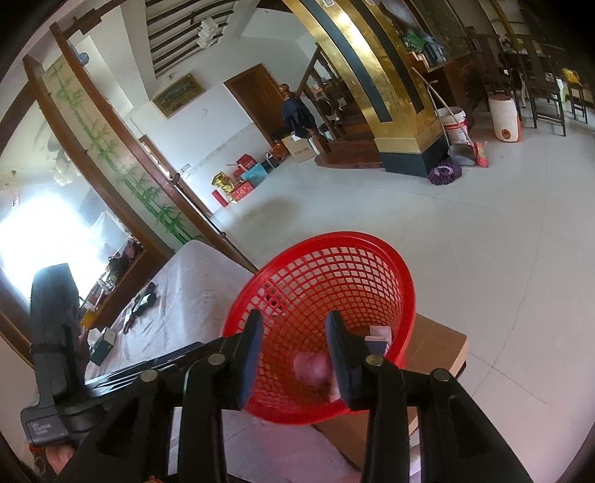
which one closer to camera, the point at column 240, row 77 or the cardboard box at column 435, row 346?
cardboard box at column 435, row 346
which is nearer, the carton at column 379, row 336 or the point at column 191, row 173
carton at column 379, row 336
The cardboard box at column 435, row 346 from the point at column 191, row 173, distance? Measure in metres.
4.677
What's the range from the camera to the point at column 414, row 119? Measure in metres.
1.281
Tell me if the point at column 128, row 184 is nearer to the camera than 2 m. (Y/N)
Y.
